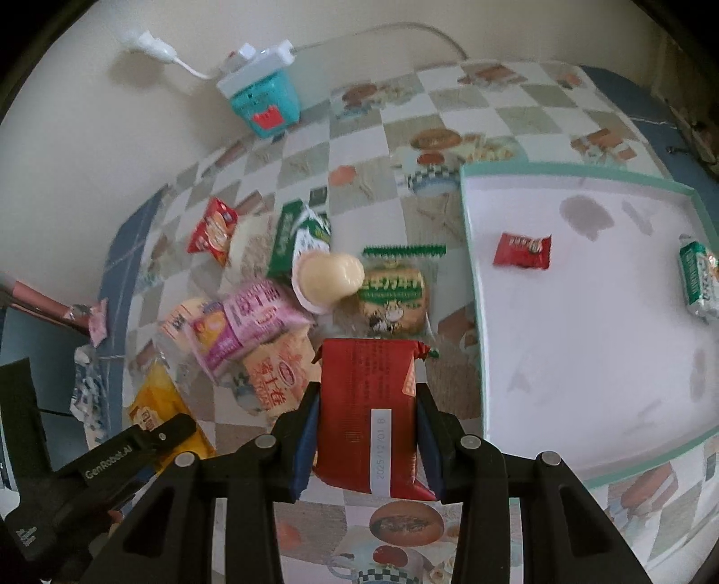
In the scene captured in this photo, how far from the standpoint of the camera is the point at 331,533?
0.532ft

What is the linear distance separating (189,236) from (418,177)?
310mm

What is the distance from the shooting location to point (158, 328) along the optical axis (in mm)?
291

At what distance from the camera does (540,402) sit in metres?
0.14

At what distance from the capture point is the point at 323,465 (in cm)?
9.7

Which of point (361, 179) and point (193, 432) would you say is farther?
point (361, 179)

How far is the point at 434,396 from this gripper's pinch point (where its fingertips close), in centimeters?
6.4

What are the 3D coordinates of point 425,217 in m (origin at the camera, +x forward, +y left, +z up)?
(0.210, -0.049, 0.081)

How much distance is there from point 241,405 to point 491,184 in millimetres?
282

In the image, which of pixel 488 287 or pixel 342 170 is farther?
pixel 342 170

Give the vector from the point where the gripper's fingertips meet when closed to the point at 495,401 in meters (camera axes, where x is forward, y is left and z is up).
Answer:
(0.027, -0.082, -0.017)

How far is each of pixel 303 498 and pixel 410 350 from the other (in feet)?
0.52

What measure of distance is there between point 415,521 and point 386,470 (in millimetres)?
103

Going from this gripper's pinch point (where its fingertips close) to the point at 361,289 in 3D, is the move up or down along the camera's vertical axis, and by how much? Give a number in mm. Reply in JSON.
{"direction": "up", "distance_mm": 55}

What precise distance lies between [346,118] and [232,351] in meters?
0.30

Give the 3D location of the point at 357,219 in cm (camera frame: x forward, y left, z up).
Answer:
(22.9, 0.6, 8.4)

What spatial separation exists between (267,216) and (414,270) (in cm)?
15.5

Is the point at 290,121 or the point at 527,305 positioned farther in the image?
the point at 290,121

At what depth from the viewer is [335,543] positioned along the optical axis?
158 mm

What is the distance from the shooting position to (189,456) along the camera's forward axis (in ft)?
0.20

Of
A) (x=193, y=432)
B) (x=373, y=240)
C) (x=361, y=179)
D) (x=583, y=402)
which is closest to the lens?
(x=583, y=402)

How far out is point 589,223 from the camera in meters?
0.16

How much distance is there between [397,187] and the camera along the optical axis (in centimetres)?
22.7

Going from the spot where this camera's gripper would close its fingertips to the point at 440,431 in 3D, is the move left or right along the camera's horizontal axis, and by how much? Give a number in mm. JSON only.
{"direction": "right", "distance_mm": 23}

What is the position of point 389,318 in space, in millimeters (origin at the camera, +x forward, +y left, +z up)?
(174, -16, -1)

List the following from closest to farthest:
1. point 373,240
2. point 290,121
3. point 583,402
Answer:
point 583,402 < point 373,240 < point 290,121

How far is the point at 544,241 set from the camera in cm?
15.5
